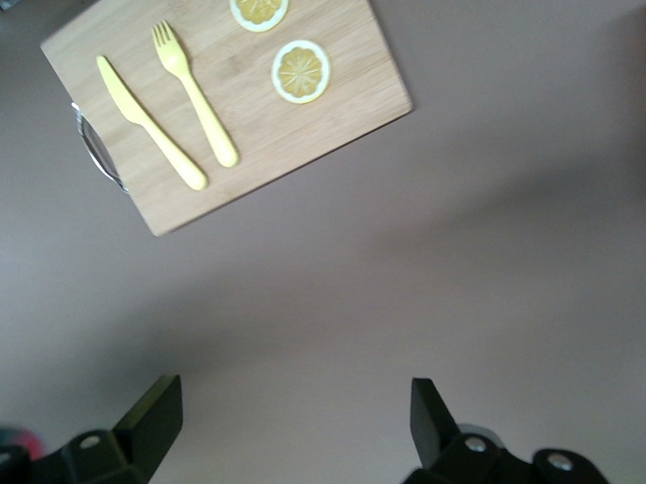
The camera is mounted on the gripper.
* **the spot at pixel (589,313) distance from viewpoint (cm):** 43.8
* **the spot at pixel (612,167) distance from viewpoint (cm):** 39.0
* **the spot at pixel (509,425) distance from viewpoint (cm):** 49.6
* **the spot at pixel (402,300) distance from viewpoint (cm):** 46.4
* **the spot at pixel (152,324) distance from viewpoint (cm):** 52.3
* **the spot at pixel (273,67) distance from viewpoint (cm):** 38.9
